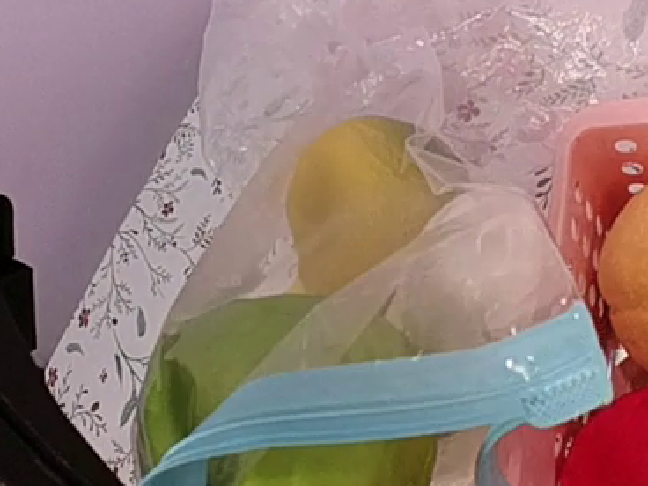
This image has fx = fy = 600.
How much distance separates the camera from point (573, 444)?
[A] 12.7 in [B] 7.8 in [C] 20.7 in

[B]

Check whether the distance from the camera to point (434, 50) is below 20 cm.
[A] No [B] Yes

[A]

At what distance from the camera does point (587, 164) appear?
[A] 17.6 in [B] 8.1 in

[B]

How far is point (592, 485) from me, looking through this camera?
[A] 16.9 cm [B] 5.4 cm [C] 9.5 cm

[A]

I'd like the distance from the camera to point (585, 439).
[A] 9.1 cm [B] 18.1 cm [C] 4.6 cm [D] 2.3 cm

[B]

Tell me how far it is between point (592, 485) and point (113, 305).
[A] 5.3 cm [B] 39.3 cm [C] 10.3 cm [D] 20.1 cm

[B]

